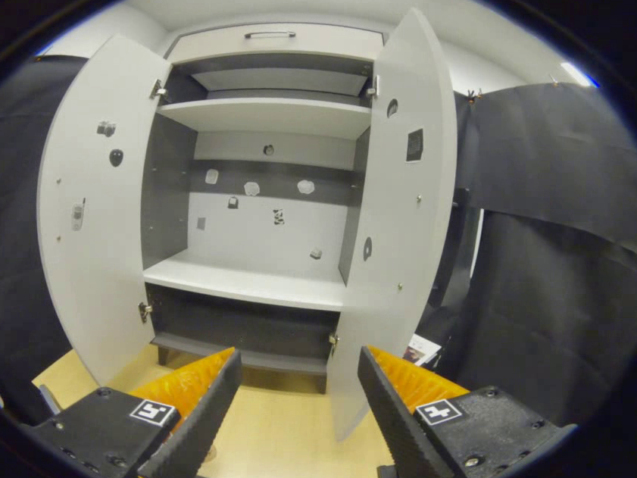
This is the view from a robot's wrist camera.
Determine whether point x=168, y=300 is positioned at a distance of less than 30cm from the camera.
No

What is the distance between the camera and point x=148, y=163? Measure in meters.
Roughly 0.425m

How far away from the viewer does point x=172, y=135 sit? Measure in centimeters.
Roughly 49.2cm

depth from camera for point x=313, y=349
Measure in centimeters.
Roughly 61.5cm

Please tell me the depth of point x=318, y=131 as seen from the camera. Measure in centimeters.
Roughly 62.4cm

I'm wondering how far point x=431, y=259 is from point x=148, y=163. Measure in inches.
Roughly 22.5in

